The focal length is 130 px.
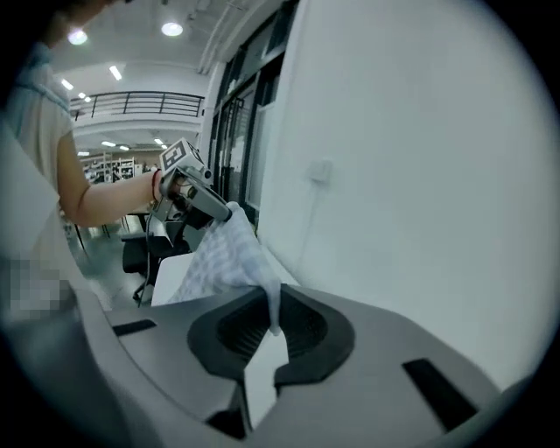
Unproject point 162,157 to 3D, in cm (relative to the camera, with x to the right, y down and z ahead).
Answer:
(-23.7, -12.9, 20.4)

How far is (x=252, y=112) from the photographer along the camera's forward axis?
53.32 inches

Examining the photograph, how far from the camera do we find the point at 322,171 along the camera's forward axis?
1.546ft

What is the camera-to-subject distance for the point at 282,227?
709mm

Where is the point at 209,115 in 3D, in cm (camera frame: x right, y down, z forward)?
(-200.5, -309.7, 299.6)

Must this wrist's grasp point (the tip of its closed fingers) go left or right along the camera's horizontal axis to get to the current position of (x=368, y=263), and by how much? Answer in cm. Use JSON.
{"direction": "right", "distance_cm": 31.1}

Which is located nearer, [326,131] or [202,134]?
[326,131]

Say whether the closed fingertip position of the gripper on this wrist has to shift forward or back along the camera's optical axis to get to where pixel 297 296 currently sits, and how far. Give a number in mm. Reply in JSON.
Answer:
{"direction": "back", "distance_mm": 20}

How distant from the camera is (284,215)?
2.255ft

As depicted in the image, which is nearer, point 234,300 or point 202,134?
point 234,300

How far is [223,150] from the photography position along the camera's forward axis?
2.26 m

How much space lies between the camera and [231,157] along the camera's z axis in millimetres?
2082

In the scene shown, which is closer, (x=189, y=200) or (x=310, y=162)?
(x=189, y=200)

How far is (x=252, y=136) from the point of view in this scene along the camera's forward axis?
148.0 centimetres

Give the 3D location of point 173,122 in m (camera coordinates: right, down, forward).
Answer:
(-3.540, -3.353, 3.140)

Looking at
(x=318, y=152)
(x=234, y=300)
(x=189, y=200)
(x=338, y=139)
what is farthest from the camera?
(x=318, y=152)

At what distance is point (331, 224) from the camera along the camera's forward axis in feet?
1.60

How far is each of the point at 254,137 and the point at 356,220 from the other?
5.254 ft

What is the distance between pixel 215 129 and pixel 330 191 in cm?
385.3

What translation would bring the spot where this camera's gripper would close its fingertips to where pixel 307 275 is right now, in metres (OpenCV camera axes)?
(0.148, 0.208, 0.495)

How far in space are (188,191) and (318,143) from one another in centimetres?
50.7

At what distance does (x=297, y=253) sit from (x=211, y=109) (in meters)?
4.60

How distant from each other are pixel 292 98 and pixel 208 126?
3949 mm

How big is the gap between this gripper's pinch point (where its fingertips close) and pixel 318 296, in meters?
0.04

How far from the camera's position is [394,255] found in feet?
1.05

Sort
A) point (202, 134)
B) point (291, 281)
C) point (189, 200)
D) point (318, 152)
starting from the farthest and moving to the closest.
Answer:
point (202, 134), point (291, 281), point (318, 152), point (189, 200)

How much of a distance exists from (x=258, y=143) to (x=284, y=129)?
98.8 cm
